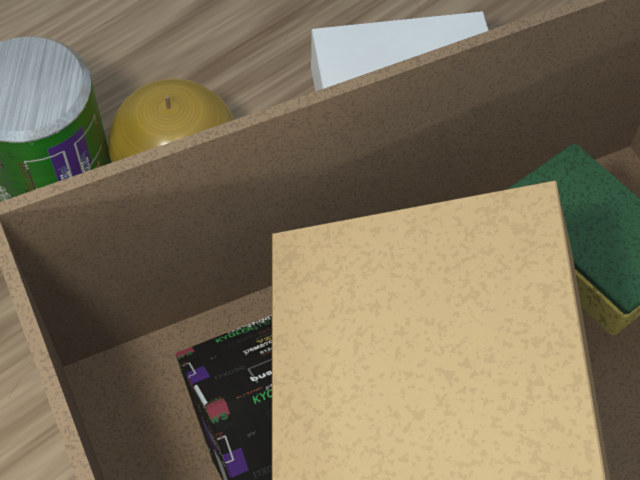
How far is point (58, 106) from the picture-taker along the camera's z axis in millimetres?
624

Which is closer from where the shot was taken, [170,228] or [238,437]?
[238,437]

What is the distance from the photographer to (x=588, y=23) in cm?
60.1

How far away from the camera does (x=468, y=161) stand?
66.9cm

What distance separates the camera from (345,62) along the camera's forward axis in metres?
0.730

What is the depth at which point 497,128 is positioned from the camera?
0.651 meters

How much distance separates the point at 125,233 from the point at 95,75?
0.765ft

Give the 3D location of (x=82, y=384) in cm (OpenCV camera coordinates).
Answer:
(-13.7, 8.3, 65.6)

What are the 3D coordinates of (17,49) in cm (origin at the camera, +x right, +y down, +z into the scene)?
(-17.0, -10.7, 64.3)

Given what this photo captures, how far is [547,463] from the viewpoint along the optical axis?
469 mm

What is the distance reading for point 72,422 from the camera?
468 millimetres

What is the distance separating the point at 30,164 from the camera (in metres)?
0.635

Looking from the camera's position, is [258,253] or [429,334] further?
[258,253]

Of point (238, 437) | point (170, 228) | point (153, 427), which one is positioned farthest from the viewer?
point (153, 427)

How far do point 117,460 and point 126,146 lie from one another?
181 millimetres

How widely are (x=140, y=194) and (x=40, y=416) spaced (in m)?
0.172

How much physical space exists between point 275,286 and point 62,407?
128 mm

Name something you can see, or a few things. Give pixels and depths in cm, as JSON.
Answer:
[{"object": "sponge", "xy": [598, 234], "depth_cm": 61.7}]
